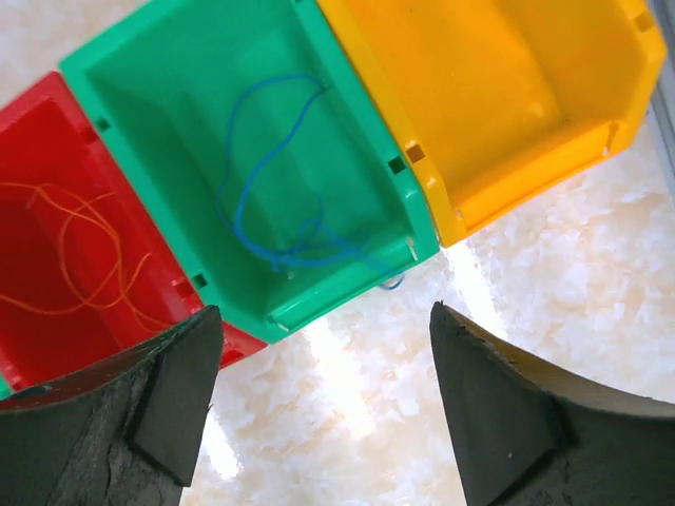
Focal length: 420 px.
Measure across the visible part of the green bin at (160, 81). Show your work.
Physical size ~ 11.9 cm
Edge pixels: (148, 210), (363, 88)
Apparent size = sqrt((363 - 148)**2 + (210 - 88)**2) = 247 px
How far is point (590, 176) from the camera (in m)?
0.264
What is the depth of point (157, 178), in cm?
20.9
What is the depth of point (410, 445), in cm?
29.9
